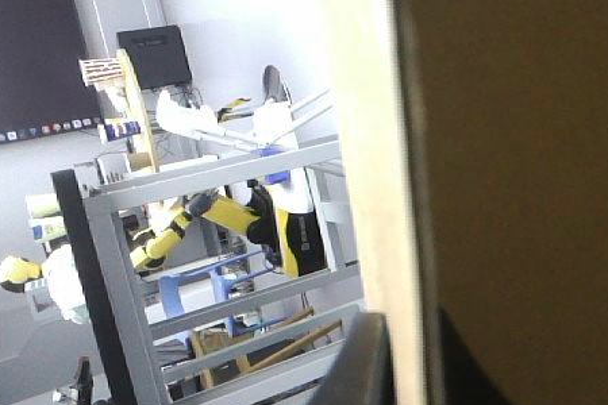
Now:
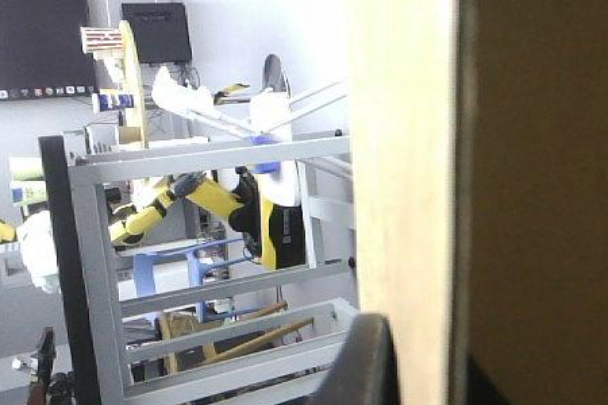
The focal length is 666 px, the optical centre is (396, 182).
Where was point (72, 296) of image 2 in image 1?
[102, 324]
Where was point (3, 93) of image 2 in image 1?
[12, 135]
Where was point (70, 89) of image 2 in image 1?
[77, 123]
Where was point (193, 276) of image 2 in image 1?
[219, 292]
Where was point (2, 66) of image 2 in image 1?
[8, 108]
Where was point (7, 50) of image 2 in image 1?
[11, 92]
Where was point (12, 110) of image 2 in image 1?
[23, 149]
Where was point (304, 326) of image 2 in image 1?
[333, 329]
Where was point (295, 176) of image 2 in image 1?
[305, 183]
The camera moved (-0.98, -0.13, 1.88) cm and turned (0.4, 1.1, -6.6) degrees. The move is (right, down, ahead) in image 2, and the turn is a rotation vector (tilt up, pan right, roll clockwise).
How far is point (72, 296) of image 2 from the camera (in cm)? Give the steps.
Match in image 1: (102, 324)
Lens distortion: small
Corrected for the turn = (102, 324) rotated by (-0.4, -1.1, 6.6) degrees = (71, 294)
Shift in y = 294 - 296 = -2 px, too small to triangulate
Estimated depth ≈ 156.1 cm
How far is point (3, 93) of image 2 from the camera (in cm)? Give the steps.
Match in image 1: (12, 135)
Lens distortion: small
Corrected for the turn = (12, 135) rotated by (-0.4, -1.1, 6.6) degrees = (3, 94)
Shift in y = 94 - 93 = 1 px, too small to triangulate
Estimated depth ≈ 420.7 cm
